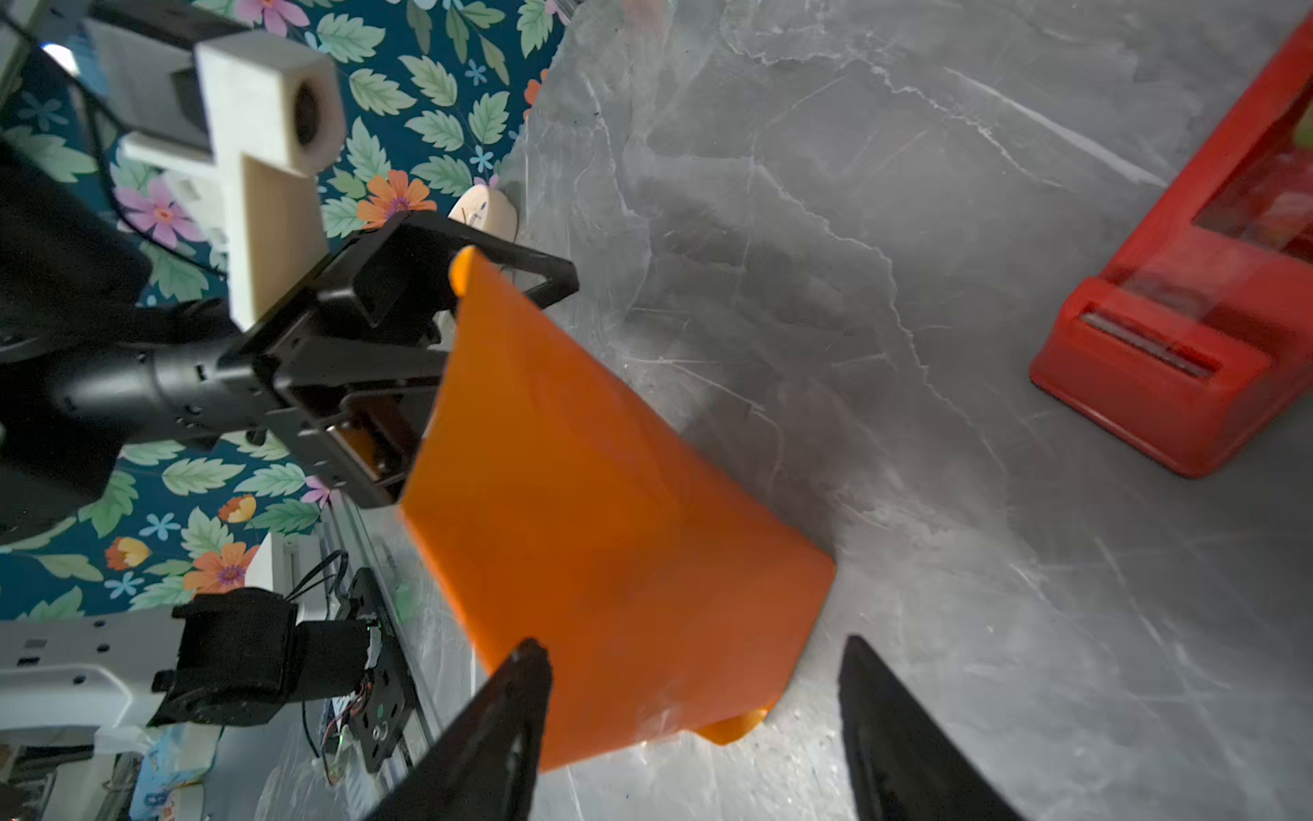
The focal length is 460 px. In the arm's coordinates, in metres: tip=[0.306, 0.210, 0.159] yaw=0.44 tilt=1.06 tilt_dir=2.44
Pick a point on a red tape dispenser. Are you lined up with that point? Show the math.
Red tape dispenser: at (1208, 341)
Going straight down, the gripper lands at: (882, 652)
Gap right in the picture ~ 0.114 m
Gap up in the picture ~ 0.070 m
Picture right, in the arm's axes = (cos(yaw), sin(yaw)) = (cos(0.44), sin(0.44)) = (0.905, 0.426)
Picture up, in the arm's axes = (-sin(yaw), cos(yaw)) = (-0.426, 0.905)
Move = gap right * picture right + gap up * picture up = 0.114 * (0.905, 0.426) + 0.070 * (-0.426, 0.905) = (0.073, 0.112) m
Target = tip + move = (0.306, 0.210) + (0.073, 0.112) = (0.379, 0.322) m
Distance to move = sqrt(0.073**2 + 0.112**2) = 0.134 m
Lined up (within 0.02 m)? 0.134 >= 0.02, so no
